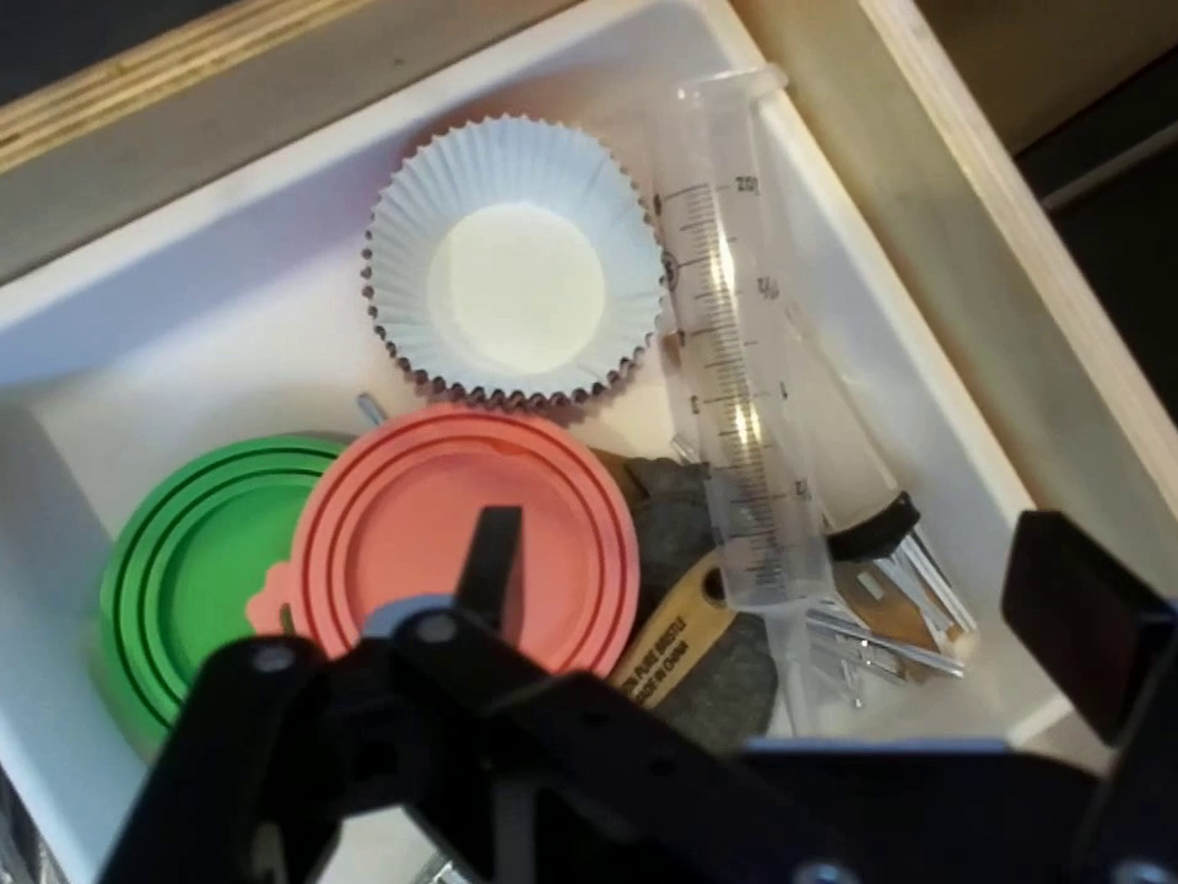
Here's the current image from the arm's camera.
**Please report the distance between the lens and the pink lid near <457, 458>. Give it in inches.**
9.6

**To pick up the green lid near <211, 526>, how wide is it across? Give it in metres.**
0.036

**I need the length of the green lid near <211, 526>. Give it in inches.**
3.1

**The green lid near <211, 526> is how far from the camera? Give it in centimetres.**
24.5

